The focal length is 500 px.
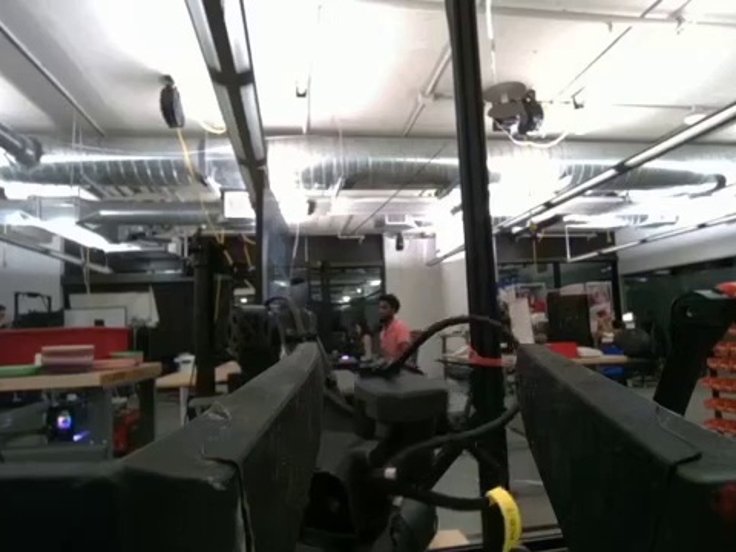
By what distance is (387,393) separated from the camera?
324 mm

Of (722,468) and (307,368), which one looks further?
(307,368)

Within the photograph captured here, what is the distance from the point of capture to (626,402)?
0.075 m

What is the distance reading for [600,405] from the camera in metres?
0.074

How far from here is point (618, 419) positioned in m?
0.069

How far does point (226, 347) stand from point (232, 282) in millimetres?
176

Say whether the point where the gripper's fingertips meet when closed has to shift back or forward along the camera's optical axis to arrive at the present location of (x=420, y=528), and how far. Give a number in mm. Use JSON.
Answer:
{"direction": "forward", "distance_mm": 222}

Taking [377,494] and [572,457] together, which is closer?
[572,457]

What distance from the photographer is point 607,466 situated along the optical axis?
0.071 m

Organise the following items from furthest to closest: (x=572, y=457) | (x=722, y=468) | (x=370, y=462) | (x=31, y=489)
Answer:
(x=370, y=462) > (x=572, y=457) > (x=722, y=468) > (x=31, y=489)

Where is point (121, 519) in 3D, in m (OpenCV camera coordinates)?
(-0.018, 0.017, 0.035)

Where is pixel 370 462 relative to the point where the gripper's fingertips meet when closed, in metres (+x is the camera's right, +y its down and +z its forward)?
(-0.012, 0.083, 0.165)

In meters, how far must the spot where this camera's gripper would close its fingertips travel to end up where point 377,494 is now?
0.200

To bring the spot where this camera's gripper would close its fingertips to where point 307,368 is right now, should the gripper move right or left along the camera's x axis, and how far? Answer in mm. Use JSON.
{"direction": "left", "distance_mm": 24}

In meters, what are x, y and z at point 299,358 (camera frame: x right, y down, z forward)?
(-0.013, 0.015, 0.092)

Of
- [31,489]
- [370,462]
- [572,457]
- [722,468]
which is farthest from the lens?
[370,462]

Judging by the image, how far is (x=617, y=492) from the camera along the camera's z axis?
6.9 cm

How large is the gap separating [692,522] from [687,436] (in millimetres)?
13

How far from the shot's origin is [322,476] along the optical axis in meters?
0.264

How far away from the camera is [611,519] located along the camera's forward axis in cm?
7.0

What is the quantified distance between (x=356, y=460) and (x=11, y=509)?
24.9 cm

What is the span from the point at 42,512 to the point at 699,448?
7.0cm

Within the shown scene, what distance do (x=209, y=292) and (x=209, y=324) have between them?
3.24 inches

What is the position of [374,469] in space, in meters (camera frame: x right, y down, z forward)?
(0.004, 0.110, 0.279)

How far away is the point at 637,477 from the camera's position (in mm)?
64

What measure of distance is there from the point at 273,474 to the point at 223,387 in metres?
1.285
